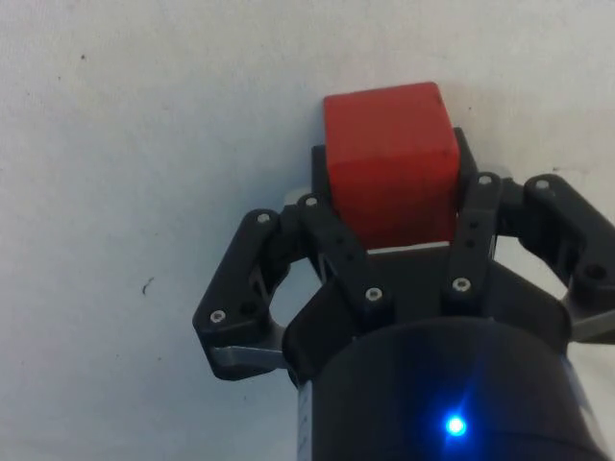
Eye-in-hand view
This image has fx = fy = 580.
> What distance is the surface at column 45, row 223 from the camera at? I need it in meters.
About 0.300 m.
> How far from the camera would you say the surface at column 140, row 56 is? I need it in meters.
Maybe 0.239 m.
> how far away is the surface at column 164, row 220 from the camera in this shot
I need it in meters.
0.298 m from the camera.
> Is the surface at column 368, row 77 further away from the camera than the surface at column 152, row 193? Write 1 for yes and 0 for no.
0
